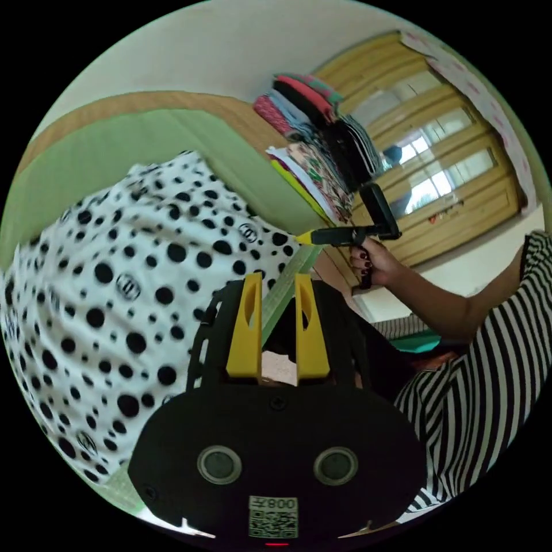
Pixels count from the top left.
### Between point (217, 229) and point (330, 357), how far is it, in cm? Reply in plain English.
The segment joining point (330, 357) and point (217, 229) has a length of 25.0 cm.

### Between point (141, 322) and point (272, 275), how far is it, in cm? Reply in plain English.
The segment joining point (272, 275) and point (141, 322) has a length of 23.3 cm.

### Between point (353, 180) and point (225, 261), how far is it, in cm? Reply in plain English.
The segment joining point (225, 261) and point (353, 180) has a length of 92.7 cm.

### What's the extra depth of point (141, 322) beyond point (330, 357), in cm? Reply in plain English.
The difference in camera distance, point (141, 322) minus point (330, 357), is 8.3 cm.

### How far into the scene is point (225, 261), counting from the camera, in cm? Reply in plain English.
The image puts point (225, 261) at a depth of 24.8 cm.

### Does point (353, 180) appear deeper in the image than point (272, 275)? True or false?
True

